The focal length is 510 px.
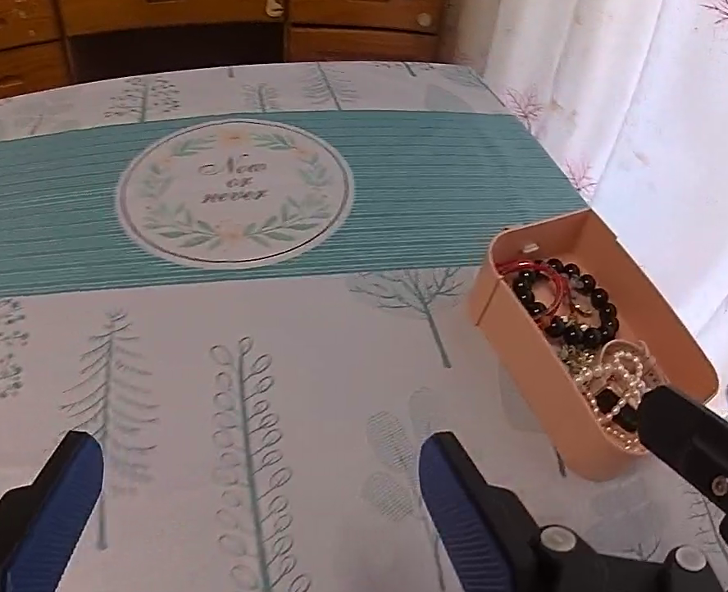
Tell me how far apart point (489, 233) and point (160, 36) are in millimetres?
885

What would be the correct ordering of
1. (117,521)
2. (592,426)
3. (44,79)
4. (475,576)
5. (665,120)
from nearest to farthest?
1. (475,576)
2. (117,521)
3. (592,426)
4. (665,120)
5. (44,79)

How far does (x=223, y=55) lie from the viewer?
982mm

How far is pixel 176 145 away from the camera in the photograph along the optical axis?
0.44 meters

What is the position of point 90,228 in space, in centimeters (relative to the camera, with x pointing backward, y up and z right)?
(-36.0, 5.6, -21.8)

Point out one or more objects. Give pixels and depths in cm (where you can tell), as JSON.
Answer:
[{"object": "table", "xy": [194, 421], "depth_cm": 27.4}, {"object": "pink tray", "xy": [522, 347], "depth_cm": 30.9}, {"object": "curtain", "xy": [727, 27]}, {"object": "round emblem", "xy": [235, 199], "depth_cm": 40.1}]

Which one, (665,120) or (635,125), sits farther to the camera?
(635,125)

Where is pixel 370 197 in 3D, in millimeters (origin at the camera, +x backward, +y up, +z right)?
(-425, 84, 6)

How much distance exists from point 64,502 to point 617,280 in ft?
1.28

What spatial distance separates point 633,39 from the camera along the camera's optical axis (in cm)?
51.9

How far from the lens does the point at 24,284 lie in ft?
1.03

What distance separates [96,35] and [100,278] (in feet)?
2.84

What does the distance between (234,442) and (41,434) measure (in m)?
0.12

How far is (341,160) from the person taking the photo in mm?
454

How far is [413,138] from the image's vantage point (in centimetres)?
49.3

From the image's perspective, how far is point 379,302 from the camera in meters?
0.35

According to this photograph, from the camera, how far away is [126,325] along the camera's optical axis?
1.010 ft

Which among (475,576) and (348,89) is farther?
(348,89)
